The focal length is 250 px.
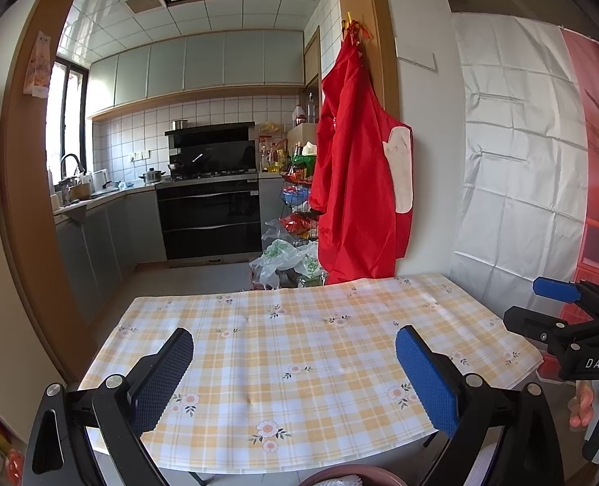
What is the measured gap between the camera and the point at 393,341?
0.574 m

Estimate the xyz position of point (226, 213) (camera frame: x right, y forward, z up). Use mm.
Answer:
(-617, 2080, 252)

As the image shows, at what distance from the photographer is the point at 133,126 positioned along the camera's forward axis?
207.0 cm

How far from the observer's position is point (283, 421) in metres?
0.370

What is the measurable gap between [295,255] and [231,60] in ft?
6.259

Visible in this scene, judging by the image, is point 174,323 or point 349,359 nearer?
point 349,359

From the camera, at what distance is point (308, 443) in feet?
1.069

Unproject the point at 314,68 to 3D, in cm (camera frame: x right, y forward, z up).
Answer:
(13.0, 172.5, 145.9)

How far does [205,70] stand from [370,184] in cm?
206.9

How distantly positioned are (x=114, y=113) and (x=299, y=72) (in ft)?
6.324

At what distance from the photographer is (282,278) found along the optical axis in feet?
4.890

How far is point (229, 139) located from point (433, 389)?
258.3 centimetres

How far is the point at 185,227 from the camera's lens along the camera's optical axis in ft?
6.683

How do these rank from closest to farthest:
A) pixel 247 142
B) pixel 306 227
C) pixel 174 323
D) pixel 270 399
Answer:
pixel 270 399 < pixel 174 323 < pixel 306 227 < pixel 247 142

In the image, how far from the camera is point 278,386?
0.456m

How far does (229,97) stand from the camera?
87.51 inches

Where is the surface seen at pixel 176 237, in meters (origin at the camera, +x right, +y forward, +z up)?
(-1.083, 2.047, 0.061)

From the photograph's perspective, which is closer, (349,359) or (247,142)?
(349,359)

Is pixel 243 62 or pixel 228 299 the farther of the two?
pixel 243 62

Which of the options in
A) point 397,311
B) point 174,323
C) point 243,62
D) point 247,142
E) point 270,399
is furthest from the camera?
point 247,142

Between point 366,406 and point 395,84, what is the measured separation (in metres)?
0.900

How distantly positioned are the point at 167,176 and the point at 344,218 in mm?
2194

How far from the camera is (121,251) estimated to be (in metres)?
1.700
